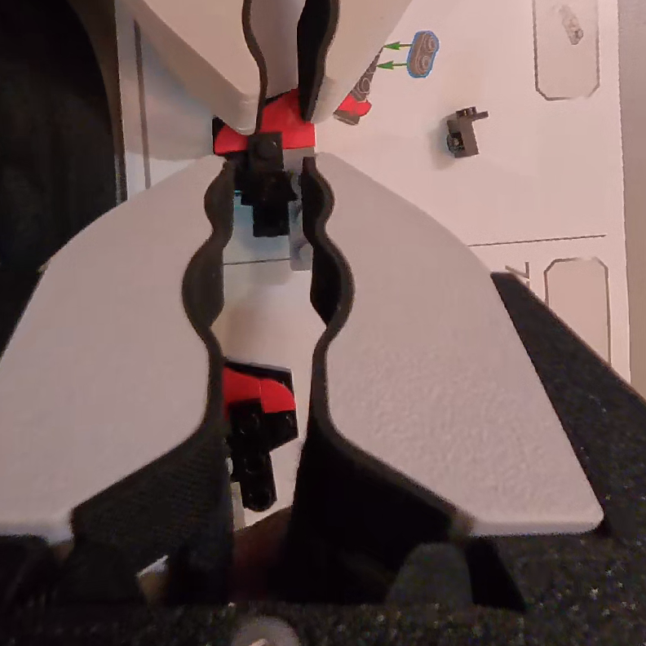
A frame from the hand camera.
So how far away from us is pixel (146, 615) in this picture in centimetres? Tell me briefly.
5.7 cm.
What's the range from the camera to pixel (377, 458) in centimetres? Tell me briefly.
The depth is 7.3 cm.
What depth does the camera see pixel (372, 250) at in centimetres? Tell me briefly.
Roughly 9.9 cm from the viewpoint.
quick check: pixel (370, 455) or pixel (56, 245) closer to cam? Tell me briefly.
Closer: pixel (370, 455)
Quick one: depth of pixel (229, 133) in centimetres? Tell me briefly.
Approximately 14.8 cm.
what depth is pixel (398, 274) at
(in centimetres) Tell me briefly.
Around 9.5 cm.
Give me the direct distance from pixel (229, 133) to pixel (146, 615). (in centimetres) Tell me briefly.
Close to 11.4 cm.
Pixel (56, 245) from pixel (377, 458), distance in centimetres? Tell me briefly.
Around 9.6 cm, point to point.
